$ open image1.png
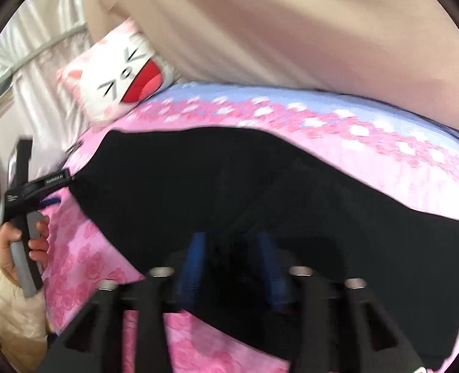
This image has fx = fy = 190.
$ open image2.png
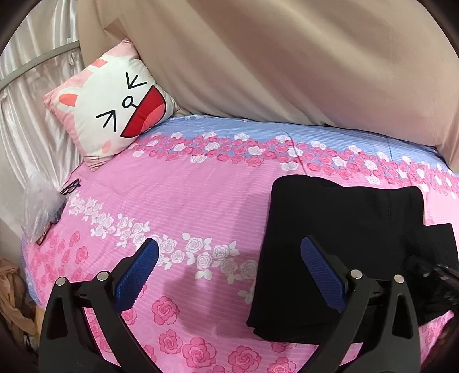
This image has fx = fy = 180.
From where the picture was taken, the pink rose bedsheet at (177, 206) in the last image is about twenty-nine centimetres away.
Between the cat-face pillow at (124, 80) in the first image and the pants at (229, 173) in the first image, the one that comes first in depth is the pants.
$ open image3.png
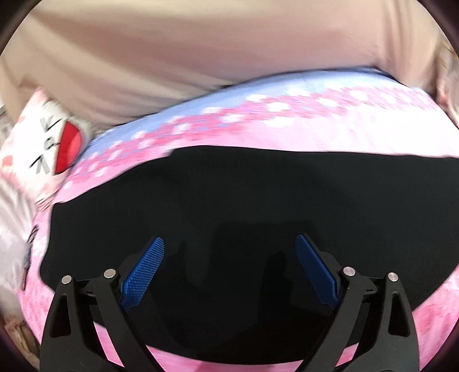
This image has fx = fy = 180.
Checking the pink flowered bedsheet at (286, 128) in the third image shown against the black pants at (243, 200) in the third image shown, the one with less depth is the black pants.
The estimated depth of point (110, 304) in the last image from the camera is four centimetres.
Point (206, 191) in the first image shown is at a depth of twenty-one centimetres.
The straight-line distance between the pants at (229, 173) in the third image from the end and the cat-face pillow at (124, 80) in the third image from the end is fifty-four centimetres.
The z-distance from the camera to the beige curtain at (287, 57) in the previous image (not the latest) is twenty-eight centimetres.
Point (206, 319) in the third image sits eleven centimetres from the camera.
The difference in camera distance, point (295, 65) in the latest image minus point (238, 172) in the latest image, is thirteen centimetres.
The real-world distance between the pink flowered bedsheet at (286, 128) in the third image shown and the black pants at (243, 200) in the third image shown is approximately fifteen centimetres.
